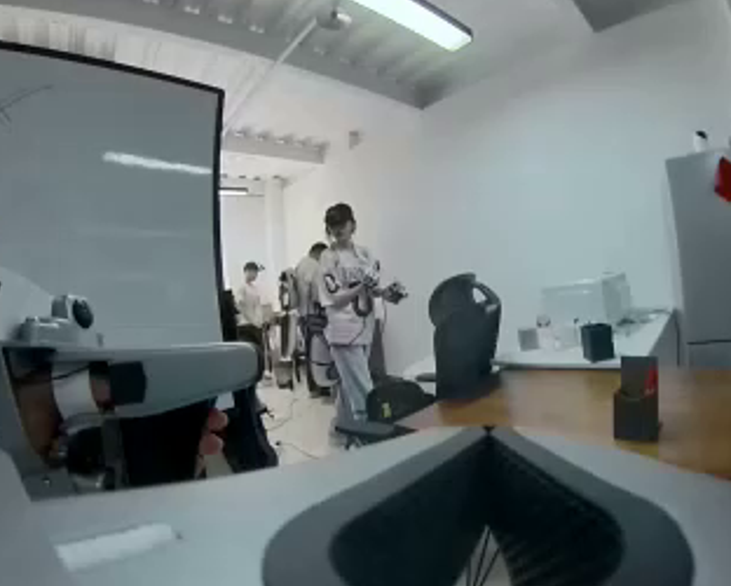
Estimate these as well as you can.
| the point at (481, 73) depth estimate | 2.43 m |
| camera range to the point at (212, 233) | 0.99 m |
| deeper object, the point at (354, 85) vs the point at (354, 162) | the point at (354, 162) |
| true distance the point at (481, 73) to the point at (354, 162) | 1.75 m |
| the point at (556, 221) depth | 2.07 m |
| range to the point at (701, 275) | 1.01 m |
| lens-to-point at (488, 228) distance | 2.52 m |
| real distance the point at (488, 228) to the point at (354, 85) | 1.56 m |
